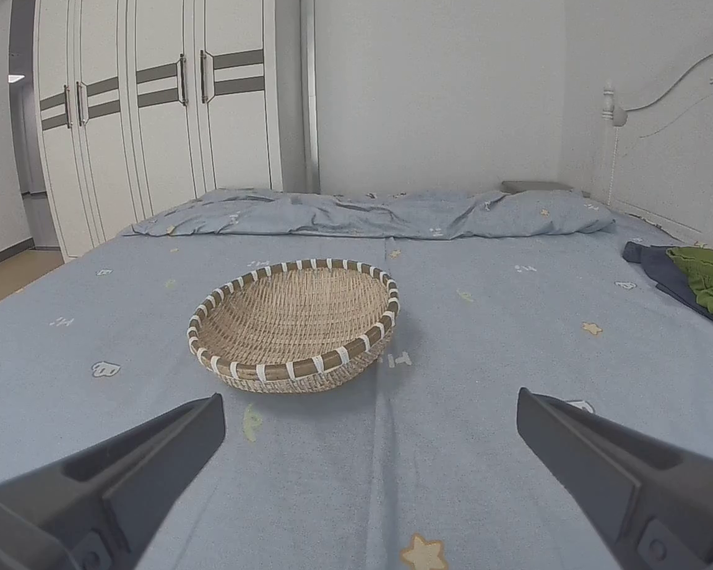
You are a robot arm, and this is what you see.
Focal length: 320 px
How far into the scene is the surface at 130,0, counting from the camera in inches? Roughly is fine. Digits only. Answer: 39
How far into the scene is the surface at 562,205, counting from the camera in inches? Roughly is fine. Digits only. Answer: 36
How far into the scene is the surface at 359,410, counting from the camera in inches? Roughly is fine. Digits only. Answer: 14
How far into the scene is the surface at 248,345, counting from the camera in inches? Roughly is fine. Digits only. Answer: 18
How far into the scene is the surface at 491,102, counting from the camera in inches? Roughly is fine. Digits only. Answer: 63
